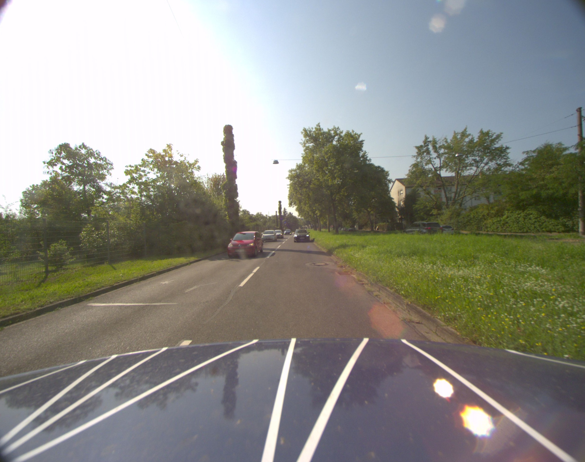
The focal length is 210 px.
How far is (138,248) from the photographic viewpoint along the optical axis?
13653 millimetres

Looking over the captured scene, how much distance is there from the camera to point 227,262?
11148 mm

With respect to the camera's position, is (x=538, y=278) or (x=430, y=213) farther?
(x=430, y=213)

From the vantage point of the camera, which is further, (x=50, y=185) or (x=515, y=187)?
(x=515, y=187)

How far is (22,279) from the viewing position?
801 cm

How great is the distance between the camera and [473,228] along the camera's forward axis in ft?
102

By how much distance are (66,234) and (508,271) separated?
2131 centimetres

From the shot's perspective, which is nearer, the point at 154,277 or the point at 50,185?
the point at 154,277

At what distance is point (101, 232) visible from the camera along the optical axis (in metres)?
13.7

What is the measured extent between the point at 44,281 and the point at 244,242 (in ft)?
25.4

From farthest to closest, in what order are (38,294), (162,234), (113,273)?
(162,234) → (113,273) → (38,294)

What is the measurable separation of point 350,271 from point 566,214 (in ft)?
89.6

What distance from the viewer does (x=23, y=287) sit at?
6.84 meters

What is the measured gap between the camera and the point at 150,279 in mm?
7531

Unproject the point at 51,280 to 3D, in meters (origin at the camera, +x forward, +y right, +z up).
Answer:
(7.65, -8.55, -1.76)

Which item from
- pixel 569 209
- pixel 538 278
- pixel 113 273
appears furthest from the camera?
pixel 569 209

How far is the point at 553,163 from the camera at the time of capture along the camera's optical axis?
2073 centimetres

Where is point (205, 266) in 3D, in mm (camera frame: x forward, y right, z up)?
(10255, -4125, -1696)

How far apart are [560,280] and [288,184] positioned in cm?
2617

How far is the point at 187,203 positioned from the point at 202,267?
885 centimetres

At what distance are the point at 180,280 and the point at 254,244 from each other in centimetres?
534

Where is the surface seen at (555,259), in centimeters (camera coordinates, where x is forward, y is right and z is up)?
(574, 710, -78)

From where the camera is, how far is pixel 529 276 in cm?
503
